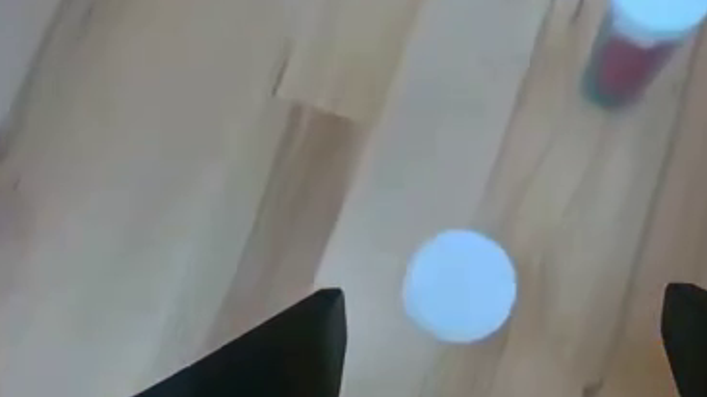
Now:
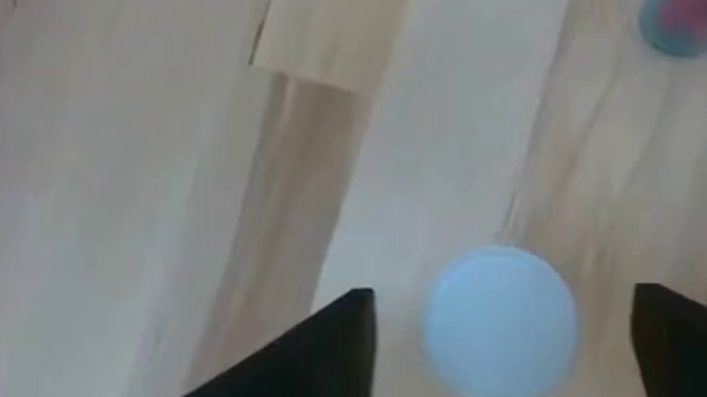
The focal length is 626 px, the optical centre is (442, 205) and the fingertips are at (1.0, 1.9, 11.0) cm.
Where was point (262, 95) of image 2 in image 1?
[282, 119]
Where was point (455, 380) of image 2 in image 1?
[429, 319]
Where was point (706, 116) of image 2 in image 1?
[630, 155]
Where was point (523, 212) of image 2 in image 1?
[485, 219]
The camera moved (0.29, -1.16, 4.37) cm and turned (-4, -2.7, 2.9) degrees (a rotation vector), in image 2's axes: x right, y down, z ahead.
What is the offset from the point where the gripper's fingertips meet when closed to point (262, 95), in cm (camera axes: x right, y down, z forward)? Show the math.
In image 1: (282, 119)
Lens distortion: small
Corrected for the turn = (282, 119) rotated by (4, 2.7, -2.9) degrees = (306, 83)
Disparity in x = 306 - 262 = 44 px
Pixels from centre = 306 - 442 = -136 px
Depth = (focal length * move right - pixels from centre * move ahead) / disparity = (626 * 0.29 - (-136) * 4.37) / 44 = (181.54 - (-594.32)) / 44 = 775.86 / 44 = 17.6 cm
Right of the camera = (x - centre x) * depth / focal length = (262 - 442) * 17.6 / 626 = -5.1 cm
Down from the camera = (y - centre y) * depth / focal length = (95 - 205) * 17.6 / 626 = -3.1 cm
From the fingertips = (right, down, depth) - fingertips = (-5.1, -3.1, 17.6) - (1.0, 1.9, 11.0) = (-6.1, -5.0, 6.6) cm
Is that point where the fingertips would close? no
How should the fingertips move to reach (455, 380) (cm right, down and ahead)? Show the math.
In image 1: (429, 319)
Lens distortion: small
Corrected for the turn = (429, 319) rotated by (4, 2.7, -2.9) degrees = (463, 274)
Disparity in y = 274 - 380 = -106 px
Pixels from centre = 274 - 205 = 69 px
Depth = (focal length * move down - pixels from centre * move ahead) / disparity = (626 * (-1.16) - 69 * 4.37) / (-106) = (-726.16 - 301.53) / (-106) = -1027.69 / (-106) = 9.7 cm
Right of the camera = (x - centre x) * depth / focal length = (455 - 442) * 9.7 / 626 = 0.2 cm
Down from the camera = (y - centre y) * depth / focal length = (380 - 205) * 9.7 / 626 = 2.7 cm
From the fingertips = (right, down, depth) - fingertips = (0.2, 2.7, 9.7) - (1.0, 1.9, 11.0) = (-0.8, 0.8, -1.3) cm
Is that point where the fingertips would close? yes
